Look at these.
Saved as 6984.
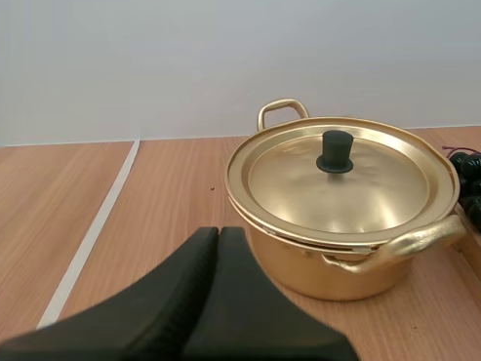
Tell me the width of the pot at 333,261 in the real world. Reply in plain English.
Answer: 15.9 centimetres
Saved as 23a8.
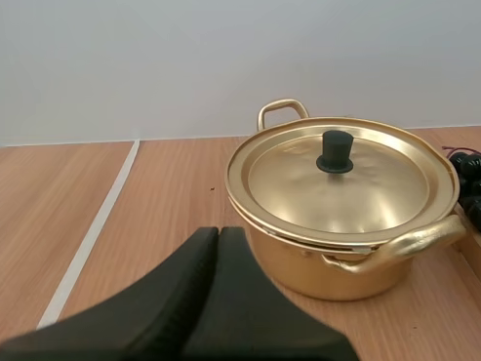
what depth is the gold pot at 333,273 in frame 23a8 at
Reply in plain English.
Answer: 24.4 centimetres.
